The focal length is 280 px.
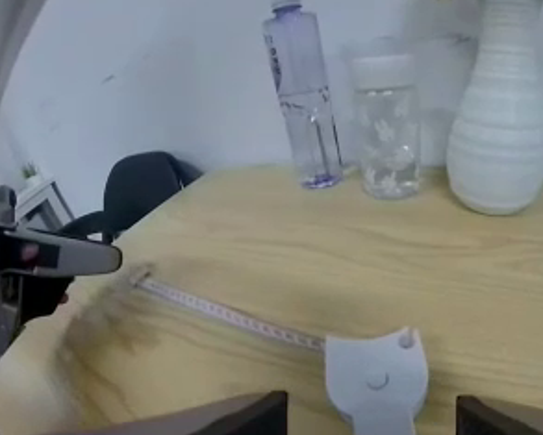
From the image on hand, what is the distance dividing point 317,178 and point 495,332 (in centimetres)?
28.8

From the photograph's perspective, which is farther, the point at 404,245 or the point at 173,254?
the point at 173,254

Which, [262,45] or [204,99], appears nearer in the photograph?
[262,45]

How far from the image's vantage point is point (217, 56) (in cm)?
46.4

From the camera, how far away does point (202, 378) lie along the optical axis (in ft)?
0.600

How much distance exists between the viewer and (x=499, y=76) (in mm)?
168

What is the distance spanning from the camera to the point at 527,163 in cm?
17.3

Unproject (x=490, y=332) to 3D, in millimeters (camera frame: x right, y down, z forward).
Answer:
(132, 70, 126)

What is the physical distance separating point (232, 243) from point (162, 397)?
0.173m

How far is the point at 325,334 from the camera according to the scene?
0.177 m

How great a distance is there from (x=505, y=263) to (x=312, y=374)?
0.172 meters

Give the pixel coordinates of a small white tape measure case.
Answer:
(375,404)

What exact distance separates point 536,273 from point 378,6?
0.340 meters

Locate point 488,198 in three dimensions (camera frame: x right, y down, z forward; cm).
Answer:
(19.5, -2.5, 20.7)

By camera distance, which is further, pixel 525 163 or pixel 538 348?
pixel 525 163

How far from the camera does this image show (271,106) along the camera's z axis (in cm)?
45.1

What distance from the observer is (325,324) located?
7.25 inches

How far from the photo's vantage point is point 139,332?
0.818 ft
